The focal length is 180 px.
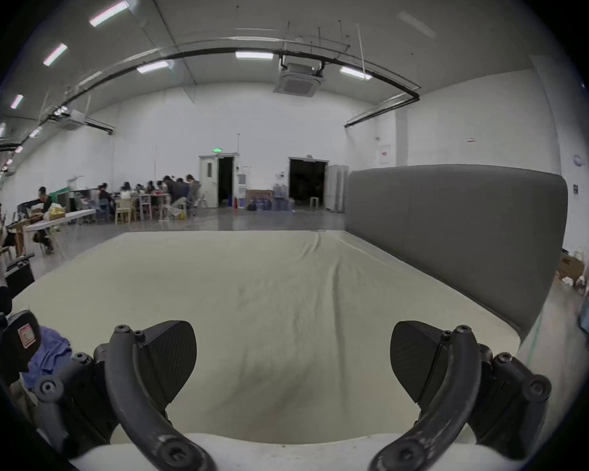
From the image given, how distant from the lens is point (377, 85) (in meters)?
5.207

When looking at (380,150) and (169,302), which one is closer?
(169,302)

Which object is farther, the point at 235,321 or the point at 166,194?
the point at 166,194

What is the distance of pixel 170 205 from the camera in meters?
4.132

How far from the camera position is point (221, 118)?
585.4 cm

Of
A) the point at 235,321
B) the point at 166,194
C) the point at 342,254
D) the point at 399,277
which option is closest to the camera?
the point at 235,321

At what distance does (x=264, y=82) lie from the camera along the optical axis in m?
5.739

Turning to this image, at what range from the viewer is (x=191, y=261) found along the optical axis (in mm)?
774

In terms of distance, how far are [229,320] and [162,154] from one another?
7988 mm

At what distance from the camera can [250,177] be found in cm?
673.7

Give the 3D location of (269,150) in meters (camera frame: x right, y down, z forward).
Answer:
(-0.952, -3.292, 6.640)

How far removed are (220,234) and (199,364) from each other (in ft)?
3.519

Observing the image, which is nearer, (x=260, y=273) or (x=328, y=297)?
(x=328, y=297)

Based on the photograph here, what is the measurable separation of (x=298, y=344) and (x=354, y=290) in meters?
0.311

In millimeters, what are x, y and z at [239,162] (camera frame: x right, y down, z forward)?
(-2101, -2780, 6491)

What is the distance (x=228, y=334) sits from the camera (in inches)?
15.19

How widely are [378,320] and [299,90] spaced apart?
482.9 cm

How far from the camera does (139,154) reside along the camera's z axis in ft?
17.311

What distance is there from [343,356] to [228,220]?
479.1cm

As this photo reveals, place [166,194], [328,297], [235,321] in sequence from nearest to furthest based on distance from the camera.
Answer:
[235,321], [328,297], [166,194]

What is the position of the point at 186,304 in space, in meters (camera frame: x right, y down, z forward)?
(-0.328, 0.209, 0.473)

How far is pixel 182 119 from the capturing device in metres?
5.447

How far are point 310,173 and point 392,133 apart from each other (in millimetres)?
4104
